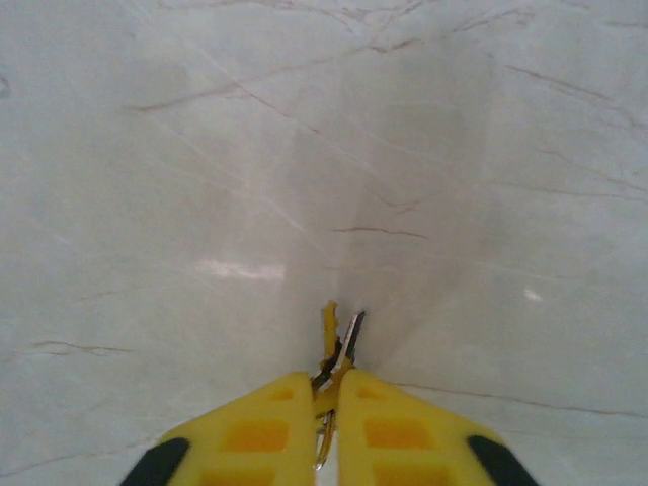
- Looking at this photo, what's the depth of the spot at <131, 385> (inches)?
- 4.4 inches
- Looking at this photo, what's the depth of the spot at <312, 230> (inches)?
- 3.3 inches
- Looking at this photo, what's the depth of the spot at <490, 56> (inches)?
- 2.7 inches
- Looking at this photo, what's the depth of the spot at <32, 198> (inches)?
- 3.8 inches
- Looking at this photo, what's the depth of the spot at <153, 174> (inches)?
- 3.5 inches
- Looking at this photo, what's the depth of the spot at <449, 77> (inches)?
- 2.8 inches
